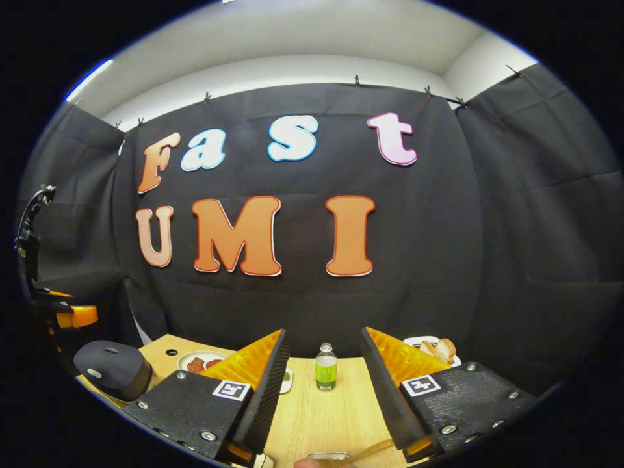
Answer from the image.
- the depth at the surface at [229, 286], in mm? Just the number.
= 721
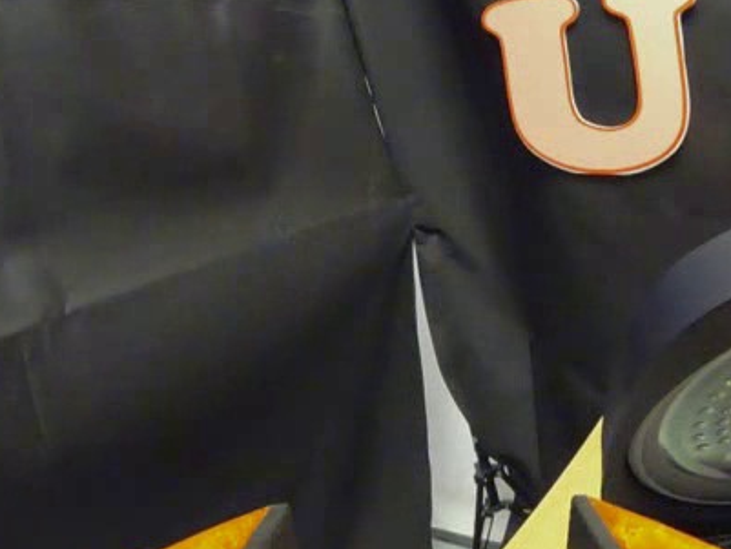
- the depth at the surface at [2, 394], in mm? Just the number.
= 463
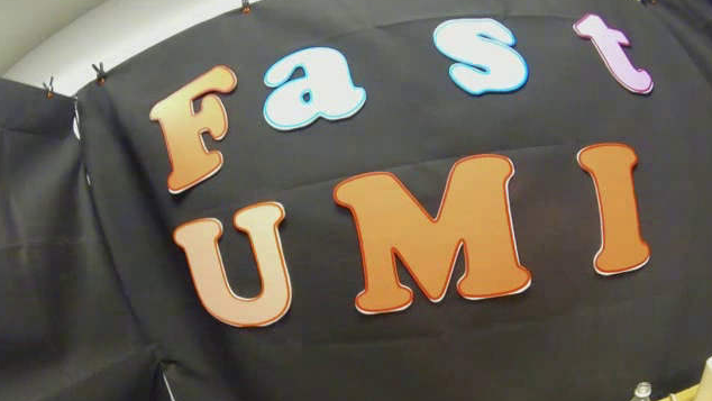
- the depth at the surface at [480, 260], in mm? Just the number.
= 660
